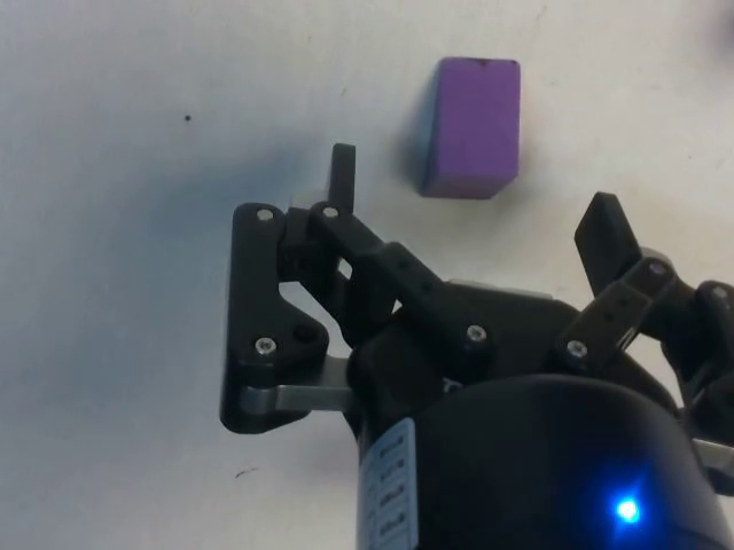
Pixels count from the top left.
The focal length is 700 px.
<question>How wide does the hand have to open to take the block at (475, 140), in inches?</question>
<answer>That'd be about 1.2 inches.</answer>
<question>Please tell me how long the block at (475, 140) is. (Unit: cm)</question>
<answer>Estimated 5.3 centimeters.</answer>
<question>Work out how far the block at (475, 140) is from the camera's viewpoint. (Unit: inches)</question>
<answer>It's 9.7 inches away.</answer>
